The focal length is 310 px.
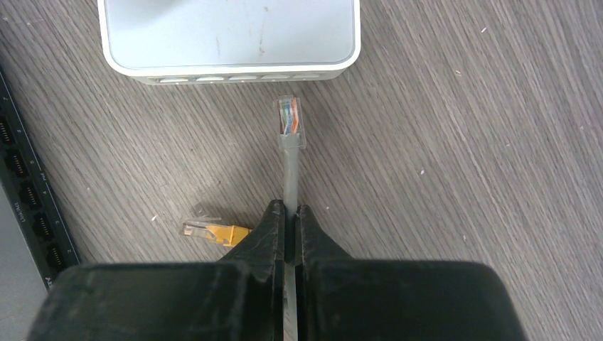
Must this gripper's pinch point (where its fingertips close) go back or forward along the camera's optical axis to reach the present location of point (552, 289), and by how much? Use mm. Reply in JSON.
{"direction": "forward", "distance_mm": 27}

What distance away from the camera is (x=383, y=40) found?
0.496 ft

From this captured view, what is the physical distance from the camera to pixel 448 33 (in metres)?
0.15

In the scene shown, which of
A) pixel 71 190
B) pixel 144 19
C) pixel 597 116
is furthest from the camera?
pixel 597 116

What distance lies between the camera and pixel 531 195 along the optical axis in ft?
0.55

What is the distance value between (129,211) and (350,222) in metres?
0.11

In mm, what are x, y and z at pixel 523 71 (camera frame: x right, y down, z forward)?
(119, -54, 160)

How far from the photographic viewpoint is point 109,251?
0.488 ft

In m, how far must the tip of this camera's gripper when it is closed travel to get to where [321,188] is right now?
0.02

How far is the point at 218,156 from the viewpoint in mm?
149

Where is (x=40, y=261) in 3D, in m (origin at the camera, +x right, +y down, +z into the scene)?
(-0.106, 0.036, 0.126)

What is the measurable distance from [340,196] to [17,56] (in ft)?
0.53

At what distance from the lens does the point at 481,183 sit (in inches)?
6.48

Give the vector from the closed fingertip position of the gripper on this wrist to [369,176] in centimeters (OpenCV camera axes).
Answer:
(4.0, -1.7, 0.9)

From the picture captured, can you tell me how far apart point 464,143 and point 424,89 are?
0.04 metres

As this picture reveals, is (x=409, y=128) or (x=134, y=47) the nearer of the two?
(x=134, y=47)

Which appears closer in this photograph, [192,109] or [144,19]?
[144,19]

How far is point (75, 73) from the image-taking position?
139mm

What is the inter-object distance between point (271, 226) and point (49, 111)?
4.71 inches

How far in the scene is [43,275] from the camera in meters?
0.12

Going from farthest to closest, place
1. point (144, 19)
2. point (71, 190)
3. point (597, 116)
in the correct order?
1. point (597, 116)
2. point (71, 190)
3. point (144, 19)

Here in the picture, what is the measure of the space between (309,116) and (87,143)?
0.11 meters

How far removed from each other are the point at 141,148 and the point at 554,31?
218 mm

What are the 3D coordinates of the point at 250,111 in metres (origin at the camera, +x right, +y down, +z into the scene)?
(-0.023, -0.030, 0.149)

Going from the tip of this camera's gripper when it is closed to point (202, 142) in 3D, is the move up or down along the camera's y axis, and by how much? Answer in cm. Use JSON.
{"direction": "up", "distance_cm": 3.3}

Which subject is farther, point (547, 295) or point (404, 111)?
point (547, 295)

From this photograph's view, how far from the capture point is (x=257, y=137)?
15.0cm
